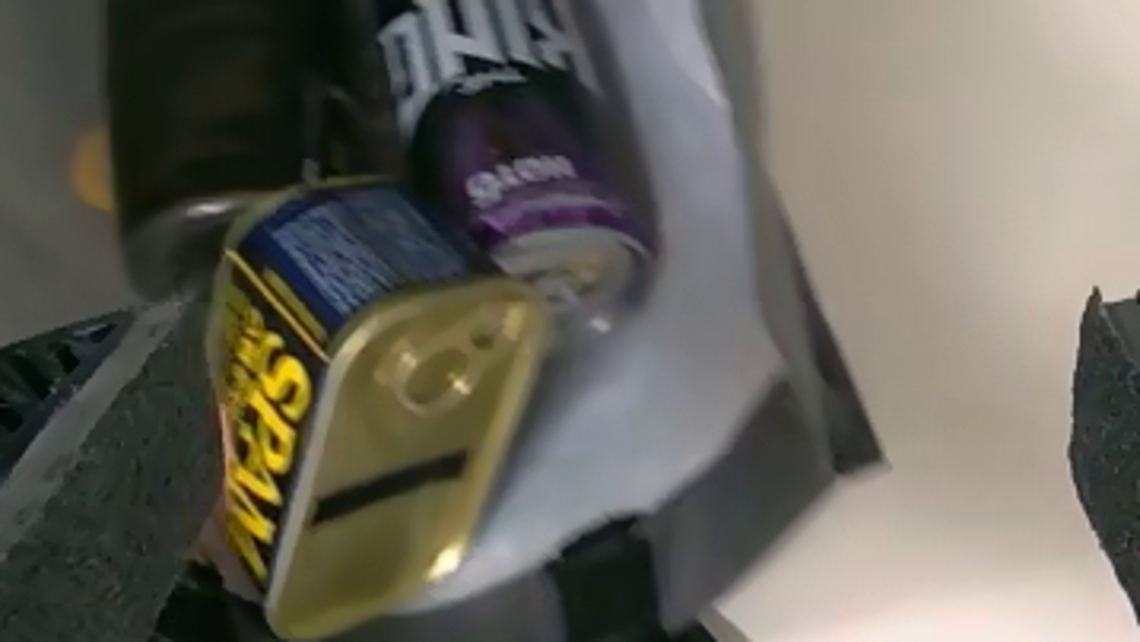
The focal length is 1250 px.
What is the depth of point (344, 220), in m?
0.268
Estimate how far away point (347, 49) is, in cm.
35.9
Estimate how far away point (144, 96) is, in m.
0.336
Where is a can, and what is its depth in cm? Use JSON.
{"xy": [376, 360], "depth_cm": 25.8}
